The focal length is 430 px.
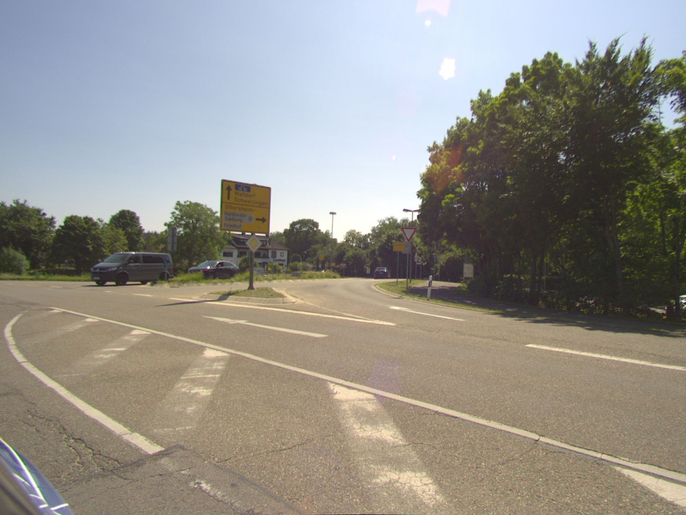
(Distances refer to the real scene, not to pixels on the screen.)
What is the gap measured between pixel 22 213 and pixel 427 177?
216ft

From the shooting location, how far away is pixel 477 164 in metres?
22.8

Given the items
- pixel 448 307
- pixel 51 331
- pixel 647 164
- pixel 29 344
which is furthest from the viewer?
pixel 647 164

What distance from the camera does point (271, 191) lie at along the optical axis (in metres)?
18.8

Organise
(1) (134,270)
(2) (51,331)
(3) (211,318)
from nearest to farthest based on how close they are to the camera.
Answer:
(2) (51,331), (3) (211,318), (1) (134,270)

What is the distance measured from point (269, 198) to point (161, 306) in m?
6.79

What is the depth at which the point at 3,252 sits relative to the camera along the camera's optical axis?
62999 mm

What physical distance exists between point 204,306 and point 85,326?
404 cm

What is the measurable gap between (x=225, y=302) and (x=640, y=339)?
11604 millimetres

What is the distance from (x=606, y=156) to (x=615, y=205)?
2.57 metres

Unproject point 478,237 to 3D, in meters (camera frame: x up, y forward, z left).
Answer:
(1.29, 28.24, -9.09)

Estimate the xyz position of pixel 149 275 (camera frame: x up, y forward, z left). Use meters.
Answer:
(-1.08, 27.16, 11.95)

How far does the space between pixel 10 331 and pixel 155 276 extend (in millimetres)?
18892

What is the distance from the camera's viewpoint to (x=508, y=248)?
23.6 m

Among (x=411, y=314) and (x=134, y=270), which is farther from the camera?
(x=134, y=270)

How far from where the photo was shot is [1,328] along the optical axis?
9.80 m

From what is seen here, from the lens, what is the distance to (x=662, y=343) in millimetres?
7423

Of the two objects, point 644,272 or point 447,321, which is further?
point 644,272

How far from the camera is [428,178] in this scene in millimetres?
29421

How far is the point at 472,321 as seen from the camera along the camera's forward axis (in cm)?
1016

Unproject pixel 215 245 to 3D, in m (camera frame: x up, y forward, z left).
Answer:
(1.75, 64.97, 19.04)

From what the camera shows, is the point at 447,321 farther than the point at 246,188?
No

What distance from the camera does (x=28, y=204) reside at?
68888 millimetres
